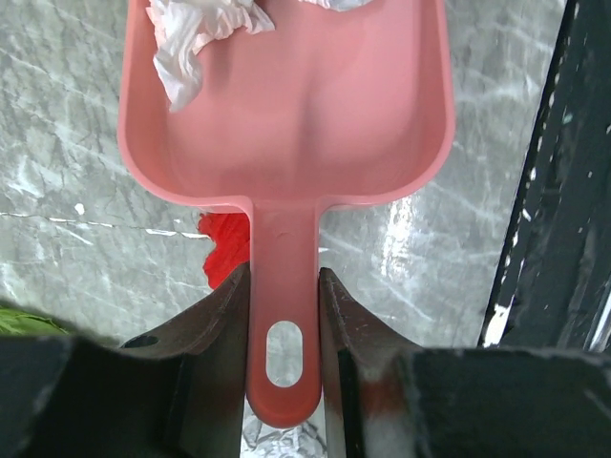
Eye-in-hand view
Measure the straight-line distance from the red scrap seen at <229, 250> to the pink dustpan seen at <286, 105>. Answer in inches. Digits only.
3.6

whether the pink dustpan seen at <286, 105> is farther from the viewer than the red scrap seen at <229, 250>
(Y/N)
N

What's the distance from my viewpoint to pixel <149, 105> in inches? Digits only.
6.5

